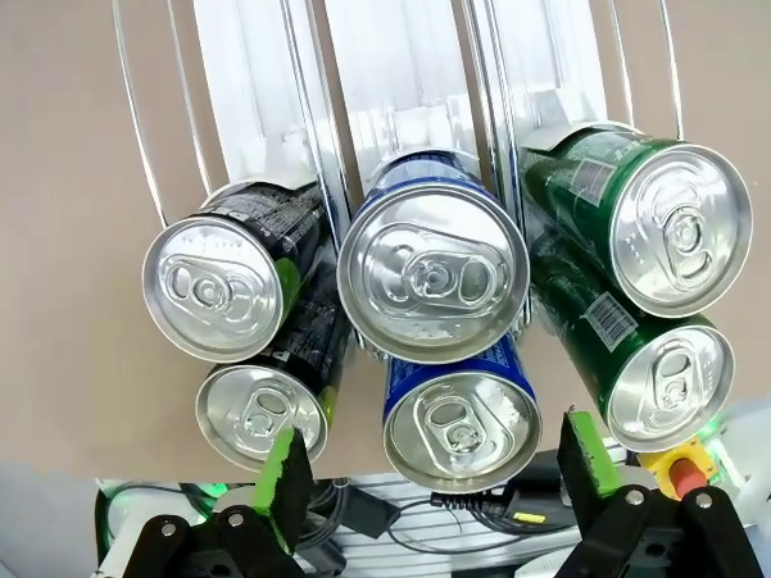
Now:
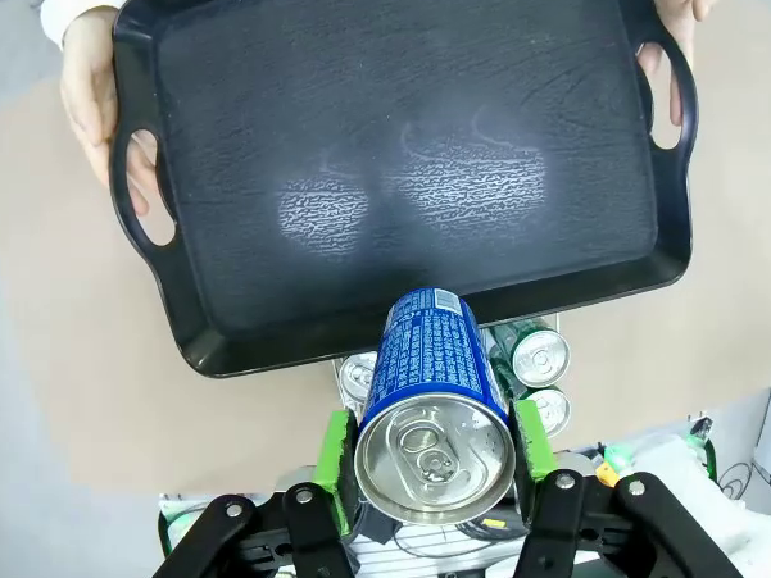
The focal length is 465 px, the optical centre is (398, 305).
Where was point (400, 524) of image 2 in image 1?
[399, 513]
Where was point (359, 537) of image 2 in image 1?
[341, 528]
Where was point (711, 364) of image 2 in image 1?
out of view
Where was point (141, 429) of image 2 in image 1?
[13, 390]
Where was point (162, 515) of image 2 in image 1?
[101, 493]
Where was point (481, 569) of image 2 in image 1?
[510, 567]
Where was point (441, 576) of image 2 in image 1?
[457, 573]
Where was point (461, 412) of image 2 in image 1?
moved
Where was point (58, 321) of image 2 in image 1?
out of view
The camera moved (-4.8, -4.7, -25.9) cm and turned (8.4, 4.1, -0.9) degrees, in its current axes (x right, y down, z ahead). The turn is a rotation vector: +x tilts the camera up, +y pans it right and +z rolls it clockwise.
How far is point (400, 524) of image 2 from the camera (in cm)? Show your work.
Same point in image 1: (399, 513)
Lens distortion: too large to triangulate
Estimated depth ≈ 74.6 cm
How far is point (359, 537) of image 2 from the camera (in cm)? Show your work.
Same point in image 1: (341, 528)
Lens distortion: too large to triangulate
Estimated depth ≈ 77.5 cm
